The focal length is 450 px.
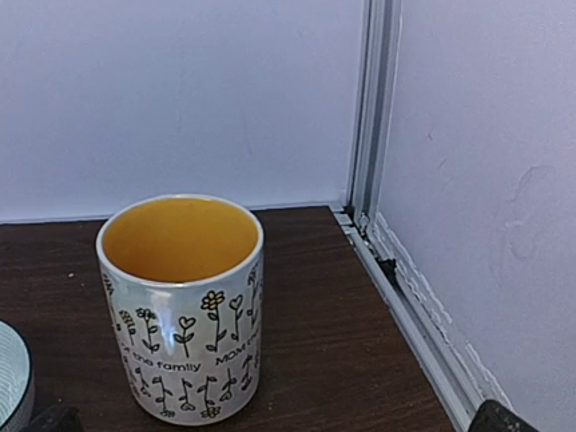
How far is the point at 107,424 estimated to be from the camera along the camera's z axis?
25.1cm

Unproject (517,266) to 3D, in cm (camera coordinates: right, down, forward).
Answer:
(16.6, 3.8, 29.9)

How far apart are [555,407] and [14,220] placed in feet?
1.855

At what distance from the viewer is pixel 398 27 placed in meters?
0.436

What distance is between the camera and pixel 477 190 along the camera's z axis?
0.344 metres

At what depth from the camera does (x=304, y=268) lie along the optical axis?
1.354ft

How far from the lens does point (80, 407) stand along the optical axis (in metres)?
0.259

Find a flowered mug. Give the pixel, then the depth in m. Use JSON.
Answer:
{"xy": [182, 304], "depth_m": 0.201}

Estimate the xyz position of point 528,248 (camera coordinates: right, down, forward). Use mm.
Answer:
(169, 24, 288)

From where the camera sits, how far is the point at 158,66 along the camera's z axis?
1.424 feet

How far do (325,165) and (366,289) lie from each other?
19.2cm

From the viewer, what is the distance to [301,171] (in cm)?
52.9

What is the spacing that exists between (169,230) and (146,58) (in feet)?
0.802

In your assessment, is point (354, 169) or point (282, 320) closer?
point (282, 320)

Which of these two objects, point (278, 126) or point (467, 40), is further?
point (278, 126)

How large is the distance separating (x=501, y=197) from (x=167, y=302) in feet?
0.818

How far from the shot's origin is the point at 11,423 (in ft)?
0.593
